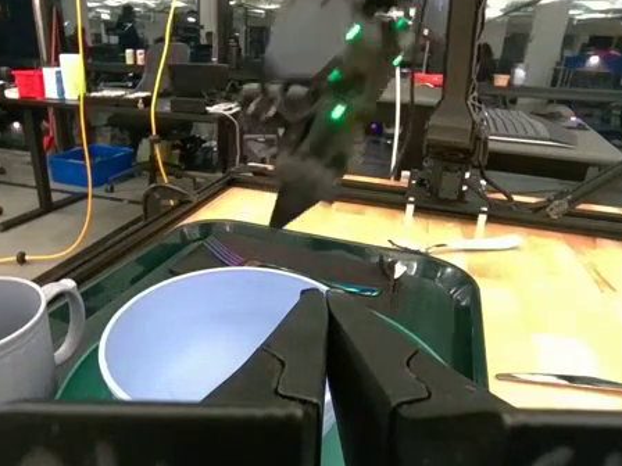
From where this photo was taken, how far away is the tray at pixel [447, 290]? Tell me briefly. The tray at pixel [447, 290] is at a depth of 0.49 metres.
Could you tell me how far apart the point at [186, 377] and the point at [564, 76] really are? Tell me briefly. The distance from the point at [186, 377] to the point at [564, 76] is 3.91 metres.
